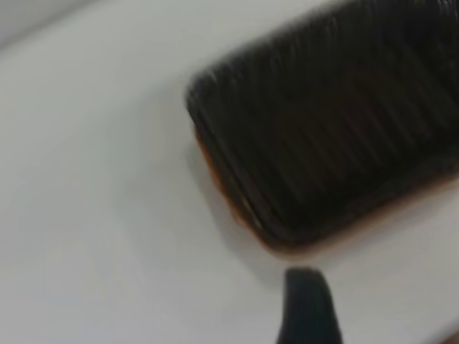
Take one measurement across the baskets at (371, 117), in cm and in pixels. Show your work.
Physical span ≈ 20.3 cm
Edge pixels: (320, 10), (409, 195)
Span in the image = √((409 - 320)² + (195 - 10)²) = 205 px
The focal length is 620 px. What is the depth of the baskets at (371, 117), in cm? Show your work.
Distance = focal length · physical span / span in the image = 620 · 20.3 / 205 = 61.4 cm
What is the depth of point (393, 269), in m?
0.636
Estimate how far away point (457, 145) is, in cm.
60.0
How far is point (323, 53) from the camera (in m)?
0.643
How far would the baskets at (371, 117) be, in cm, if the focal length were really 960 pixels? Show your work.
Distance = focal length · physical span / span in the image = 960 · 20.3 / 205 = 95.1 cm
